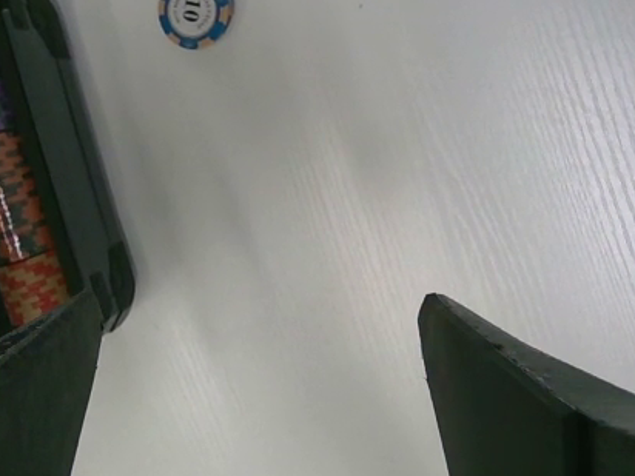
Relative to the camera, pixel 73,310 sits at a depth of 12.5 centimetres.
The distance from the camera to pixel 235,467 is 38.6 centimetres.
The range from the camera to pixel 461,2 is 29.8 centimetres.
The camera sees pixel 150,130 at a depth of 34.6 centimetres.
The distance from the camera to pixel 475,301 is 33.0 centimetres.
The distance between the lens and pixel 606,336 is 32.1 centimetres.
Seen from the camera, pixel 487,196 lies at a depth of 31.7 centimetres.
